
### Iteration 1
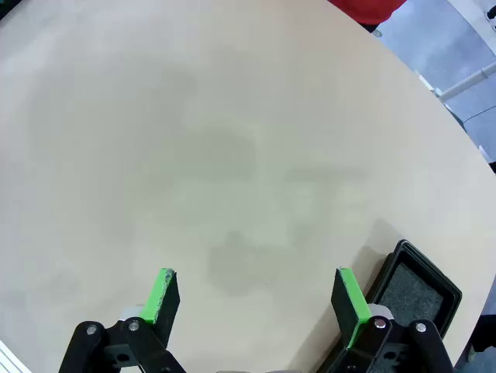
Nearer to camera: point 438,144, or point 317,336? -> point 317,336
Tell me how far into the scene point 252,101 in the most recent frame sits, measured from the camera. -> 0.274 m
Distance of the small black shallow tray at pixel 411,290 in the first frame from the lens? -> 0.252 m

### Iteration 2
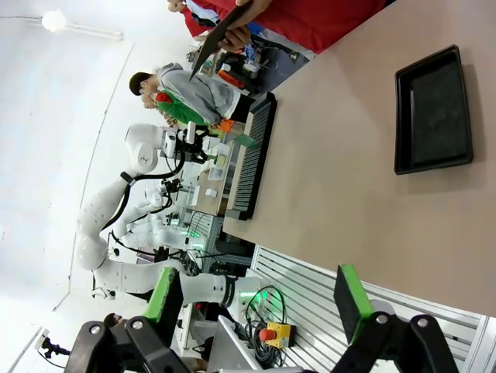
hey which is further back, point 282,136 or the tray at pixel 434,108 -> point 282,136
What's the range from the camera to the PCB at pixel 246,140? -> 1.057 m

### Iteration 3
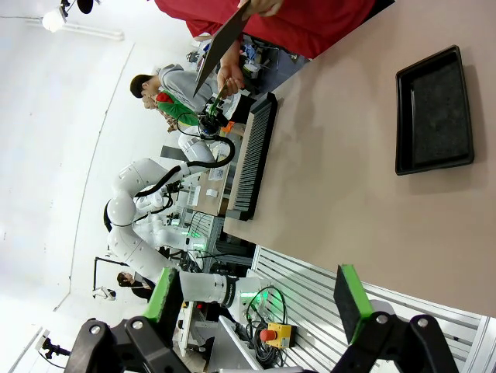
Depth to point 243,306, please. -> 1.017 m
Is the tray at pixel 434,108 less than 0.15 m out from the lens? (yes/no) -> no
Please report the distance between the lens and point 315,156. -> 0.686 m
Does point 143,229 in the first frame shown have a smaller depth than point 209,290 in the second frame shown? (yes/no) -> yes
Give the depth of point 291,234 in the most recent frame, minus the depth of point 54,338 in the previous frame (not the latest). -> -2.133 m

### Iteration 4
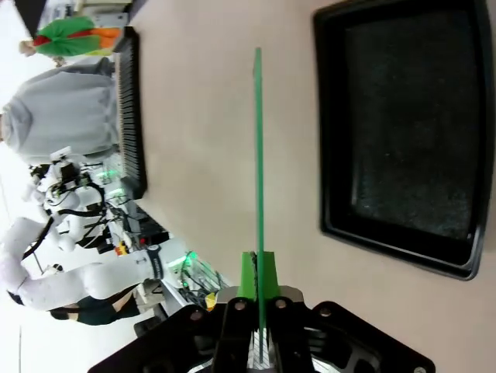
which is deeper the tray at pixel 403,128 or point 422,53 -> the tray at pixel 403,128
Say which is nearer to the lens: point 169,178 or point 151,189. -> point 169,178
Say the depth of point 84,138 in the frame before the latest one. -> 4.595 m
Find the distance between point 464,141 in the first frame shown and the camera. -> 0.325 m

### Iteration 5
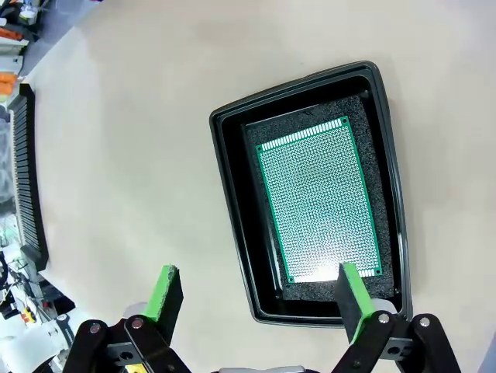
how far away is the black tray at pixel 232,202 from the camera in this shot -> 0.225 m
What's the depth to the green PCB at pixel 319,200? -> 0.205 m
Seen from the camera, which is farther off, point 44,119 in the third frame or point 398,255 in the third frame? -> point 44,119 in the third frame
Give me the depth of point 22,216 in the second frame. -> 4.071 m
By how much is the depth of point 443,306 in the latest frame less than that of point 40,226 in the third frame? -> 4.082 m
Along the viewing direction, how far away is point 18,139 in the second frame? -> 3.959 m
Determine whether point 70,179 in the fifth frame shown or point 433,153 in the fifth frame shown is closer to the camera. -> point 433,153 in the fifth frame shown
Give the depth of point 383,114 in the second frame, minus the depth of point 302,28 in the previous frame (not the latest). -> 0.238 m
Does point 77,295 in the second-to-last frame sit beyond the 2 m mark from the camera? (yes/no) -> no
